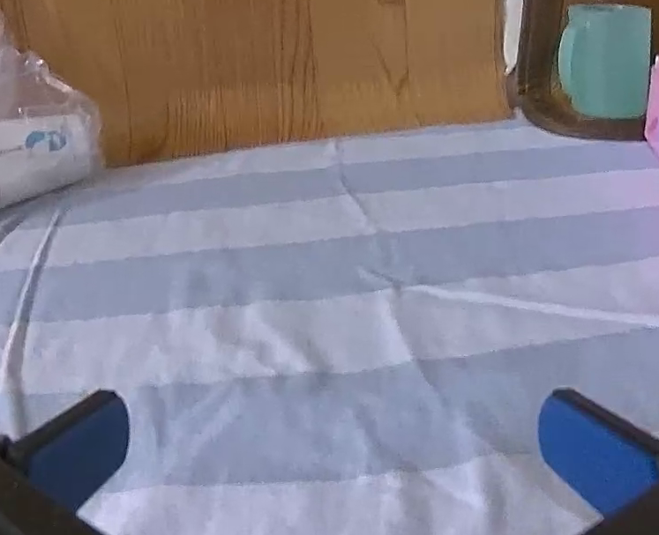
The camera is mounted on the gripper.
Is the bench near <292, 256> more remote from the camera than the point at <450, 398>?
Yes
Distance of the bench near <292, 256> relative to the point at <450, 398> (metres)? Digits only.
0.147
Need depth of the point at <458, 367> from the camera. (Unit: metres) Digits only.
0.293
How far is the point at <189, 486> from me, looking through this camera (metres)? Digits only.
0.245
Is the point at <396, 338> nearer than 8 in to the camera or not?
No
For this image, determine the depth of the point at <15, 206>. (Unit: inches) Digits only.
19.0
